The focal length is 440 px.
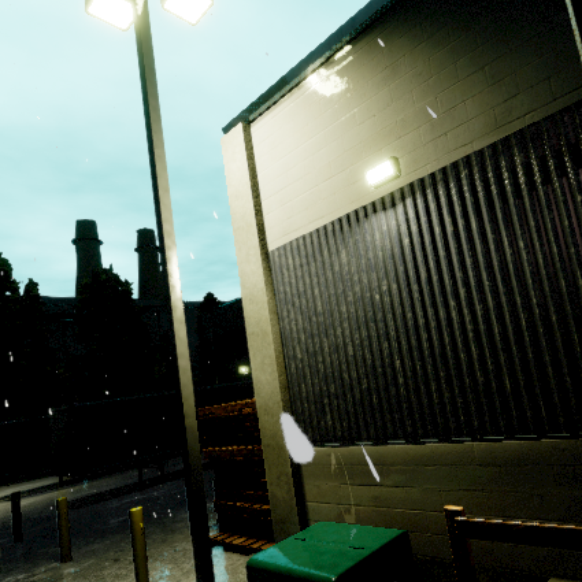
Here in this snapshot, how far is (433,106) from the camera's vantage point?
18.8 feet

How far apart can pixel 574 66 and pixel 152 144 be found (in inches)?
222

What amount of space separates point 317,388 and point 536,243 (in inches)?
157

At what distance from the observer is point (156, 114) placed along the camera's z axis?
720 cm

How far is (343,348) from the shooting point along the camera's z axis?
22.0 ft

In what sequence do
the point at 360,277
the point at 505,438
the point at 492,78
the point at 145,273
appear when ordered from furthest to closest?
the point at 145,273
the point at 360,277
the point at 492,78
the point at 505,438

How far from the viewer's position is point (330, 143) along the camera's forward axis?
23.3 feet

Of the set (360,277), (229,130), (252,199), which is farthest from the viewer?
(229,130)

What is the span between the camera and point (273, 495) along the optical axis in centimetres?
748

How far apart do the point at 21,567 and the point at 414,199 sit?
37.6ft

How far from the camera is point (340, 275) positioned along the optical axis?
6813 mm

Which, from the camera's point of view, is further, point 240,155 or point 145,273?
point 145,273

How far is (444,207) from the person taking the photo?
5531mm

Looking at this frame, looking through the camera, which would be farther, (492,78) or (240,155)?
(240,155)

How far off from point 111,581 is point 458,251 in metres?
8.38

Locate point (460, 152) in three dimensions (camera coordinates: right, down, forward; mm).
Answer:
(2162, -1738, 5404)

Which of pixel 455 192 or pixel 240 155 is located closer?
pixel 455 192

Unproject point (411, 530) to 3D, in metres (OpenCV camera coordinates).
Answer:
(1.66, 3.29, 5.63)

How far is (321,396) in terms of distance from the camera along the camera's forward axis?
7.00 meters

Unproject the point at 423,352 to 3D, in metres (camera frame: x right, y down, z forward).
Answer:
(1.80, 0.83, 5.64)

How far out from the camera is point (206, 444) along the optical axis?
32.0 ft

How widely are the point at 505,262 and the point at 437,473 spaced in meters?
2.84

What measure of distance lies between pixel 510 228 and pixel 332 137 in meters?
3.34
